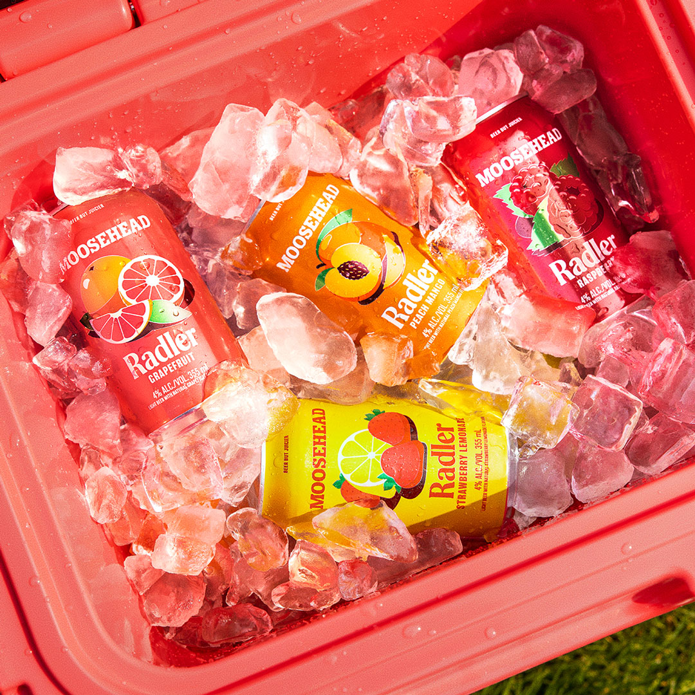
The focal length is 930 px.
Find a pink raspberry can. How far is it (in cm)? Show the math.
Position in the image: (543, 205)
Endpoints: (484, 115), (609, 313)
Size in pixels = √((609 − 484)² + (313 − 115)²) = 234 px
True size ≈ 11.3 cm
Distance = focal length × true size / size in pixels = 930 × 11.3 / 234 = 44.9 cm
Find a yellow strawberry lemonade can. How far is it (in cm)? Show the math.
Position in the image: (390, 466)
Endpoints: (262, 460), (509, 468)
Size in pixels = √((509 − 262)² + (468 − 460)²) = 247 px
True size ≈ 11.2 cm
Distance = focal length × true size / size in pixels = 930 × 11.2 / 247 = 42.2 cm
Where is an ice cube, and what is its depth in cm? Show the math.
Position in the image: (228, 163)
Endpoints: (214, 213), (243, 106)
Size in pixels = √((243 − 214)² + (213 − 106)²) = 111 px
True size ≈ 5.2 cm
Distance = focal length × true size / size in pixels = 930 × 5.2 / 111 = 43.6 cm
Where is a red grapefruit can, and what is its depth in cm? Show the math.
Position in the image: (143, 307)
Endpoints: (99, 199), (187, 411)
Size in pixels = √((187 − 99)² + (411 − 199)²) = 230 px
True size ≈ 10.1 cm
Distance = focal length × true size / size in pixels = 930 × 10.1 / 230 = 40.8 cm
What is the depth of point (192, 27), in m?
0.435
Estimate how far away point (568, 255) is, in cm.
44.8
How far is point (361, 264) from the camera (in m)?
0.420
